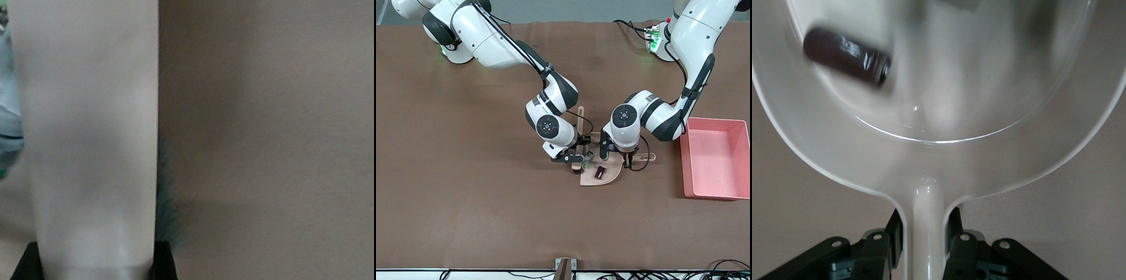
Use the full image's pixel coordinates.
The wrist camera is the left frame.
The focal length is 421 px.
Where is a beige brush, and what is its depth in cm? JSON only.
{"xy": [86, 65], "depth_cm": 10.5}
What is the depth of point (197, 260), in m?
0.191
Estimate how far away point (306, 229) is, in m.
0.171
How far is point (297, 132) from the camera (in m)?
0.159
